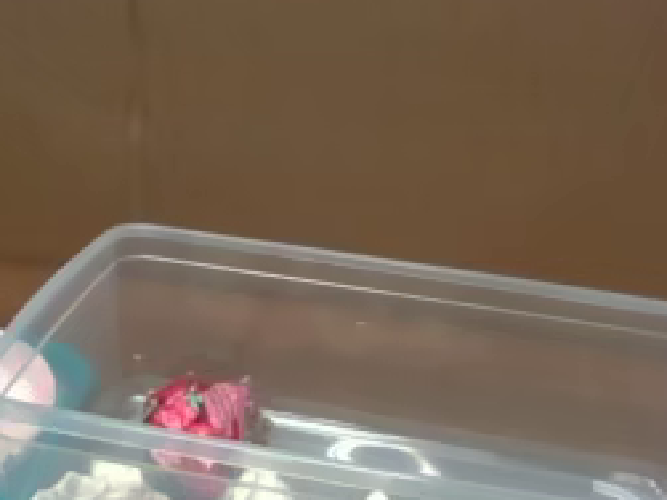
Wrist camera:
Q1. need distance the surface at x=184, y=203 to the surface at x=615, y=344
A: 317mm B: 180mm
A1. A

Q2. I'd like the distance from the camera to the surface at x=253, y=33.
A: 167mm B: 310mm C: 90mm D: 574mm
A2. D

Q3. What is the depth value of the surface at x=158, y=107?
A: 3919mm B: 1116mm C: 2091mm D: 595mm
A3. D

